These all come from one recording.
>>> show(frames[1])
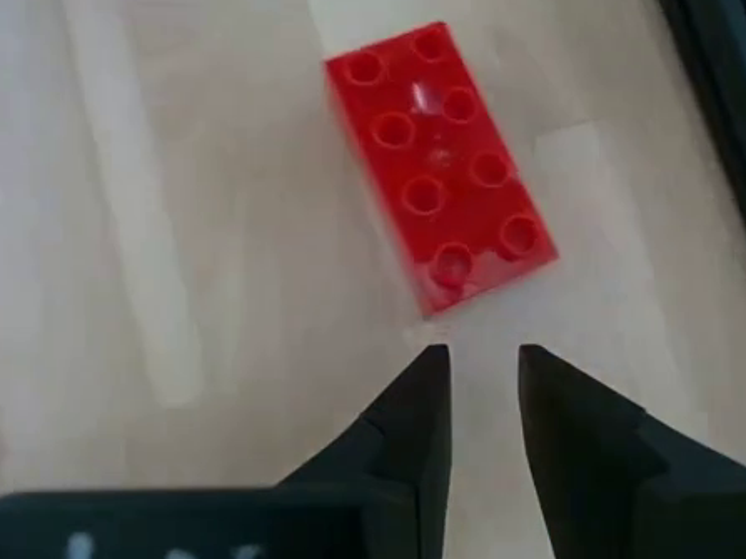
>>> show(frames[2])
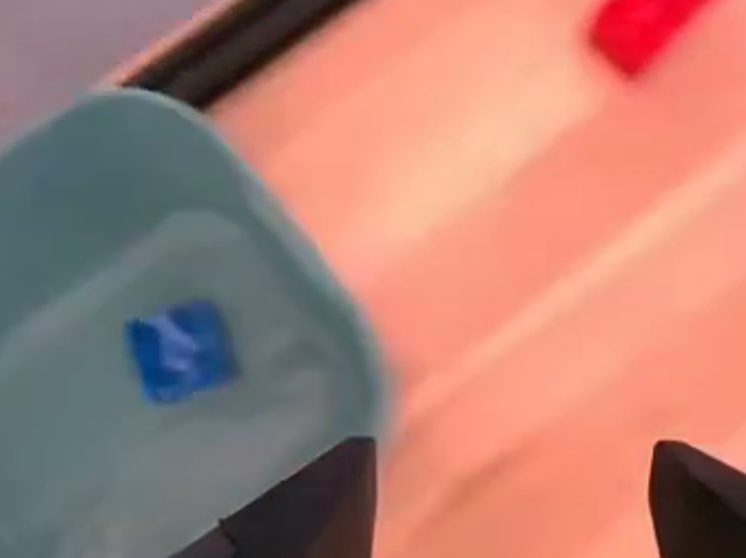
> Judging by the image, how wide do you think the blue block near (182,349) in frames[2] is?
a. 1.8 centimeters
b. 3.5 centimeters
b. 3.5 centimeters
